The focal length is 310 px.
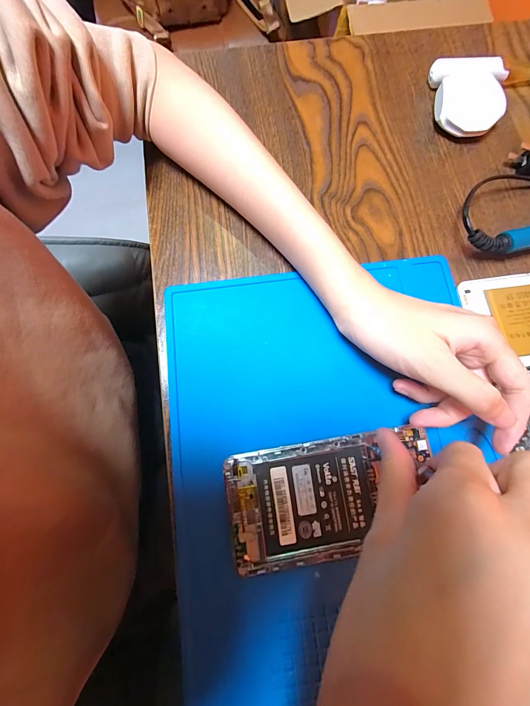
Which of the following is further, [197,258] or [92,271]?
[92,271]

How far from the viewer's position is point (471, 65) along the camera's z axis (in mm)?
248

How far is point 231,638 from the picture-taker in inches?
8.29

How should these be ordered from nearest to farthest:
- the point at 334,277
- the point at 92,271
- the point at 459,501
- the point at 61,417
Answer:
1. the point at 459,501
2. the point at 334,277
3. the point at 61,417
4. the point at 92,271

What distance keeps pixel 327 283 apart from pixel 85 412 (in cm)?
25.5

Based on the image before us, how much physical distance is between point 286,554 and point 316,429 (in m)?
0.08

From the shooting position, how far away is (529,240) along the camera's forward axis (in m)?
0.22

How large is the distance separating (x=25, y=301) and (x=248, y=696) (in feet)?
0.94

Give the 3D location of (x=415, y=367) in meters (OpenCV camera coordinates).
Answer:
(0.085, 0.006, 0.172)

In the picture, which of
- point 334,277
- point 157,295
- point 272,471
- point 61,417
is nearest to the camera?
point 334,277

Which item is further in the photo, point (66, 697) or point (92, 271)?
point (92, 271)

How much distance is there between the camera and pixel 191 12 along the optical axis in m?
0.60

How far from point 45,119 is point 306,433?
0.25 meters

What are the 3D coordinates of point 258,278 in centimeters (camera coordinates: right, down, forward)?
(-0.4, -6.2, 24.1)

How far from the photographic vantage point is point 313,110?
0.869 feet

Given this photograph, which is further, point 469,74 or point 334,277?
point 469,74

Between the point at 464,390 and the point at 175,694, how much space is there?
1.761 ft

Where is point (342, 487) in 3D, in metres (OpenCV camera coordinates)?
(0.053, 0.087, 0.217)

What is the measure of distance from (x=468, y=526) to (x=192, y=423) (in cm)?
17.6

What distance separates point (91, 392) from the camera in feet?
1.02

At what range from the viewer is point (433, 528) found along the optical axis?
0.10 metres

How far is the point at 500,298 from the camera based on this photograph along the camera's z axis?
0.761 feet

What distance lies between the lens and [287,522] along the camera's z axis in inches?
8.43
